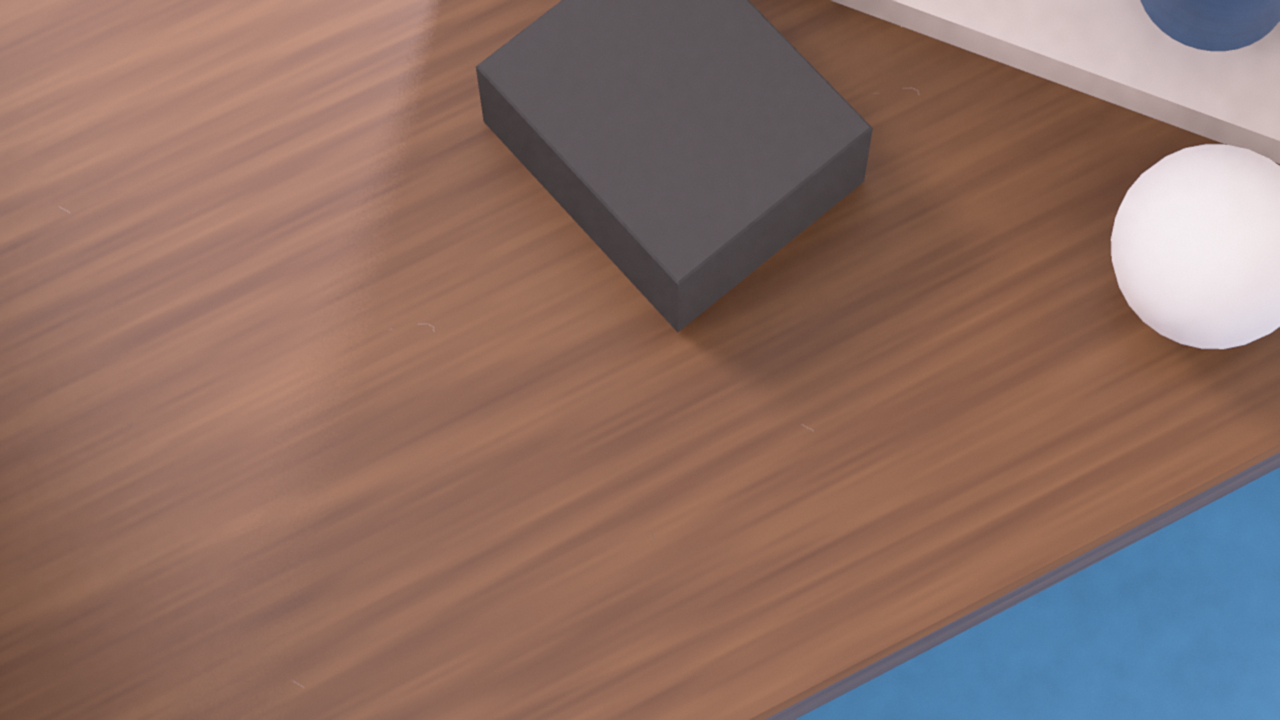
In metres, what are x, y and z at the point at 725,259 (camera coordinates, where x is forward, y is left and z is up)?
(0.944, -0.028, 0.033)

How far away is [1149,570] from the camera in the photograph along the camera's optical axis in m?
1.572

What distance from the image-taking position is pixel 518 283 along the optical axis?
3.208 feet

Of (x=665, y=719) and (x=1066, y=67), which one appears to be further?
(x=1066, y=67)

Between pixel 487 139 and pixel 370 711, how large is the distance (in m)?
0.203

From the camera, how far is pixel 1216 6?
37.31 inches

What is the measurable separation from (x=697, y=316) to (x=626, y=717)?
139 millimetres

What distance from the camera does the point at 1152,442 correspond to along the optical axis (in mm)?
957

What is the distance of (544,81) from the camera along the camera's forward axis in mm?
952

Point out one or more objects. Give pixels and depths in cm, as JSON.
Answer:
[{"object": "box", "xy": [675, 137], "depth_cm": 94.5}]

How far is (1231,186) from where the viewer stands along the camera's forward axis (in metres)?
0.916

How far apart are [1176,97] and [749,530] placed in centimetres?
20.8

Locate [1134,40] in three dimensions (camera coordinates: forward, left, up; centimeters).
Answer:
(98.8, -16.9, 10.9)

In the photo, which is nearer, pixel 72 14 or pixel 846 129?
pixel 846 129

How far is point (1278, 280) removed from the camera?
0.917 metres

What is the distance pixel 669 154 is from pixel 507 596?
15.3 cm

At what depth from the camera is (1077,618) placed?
1563mm
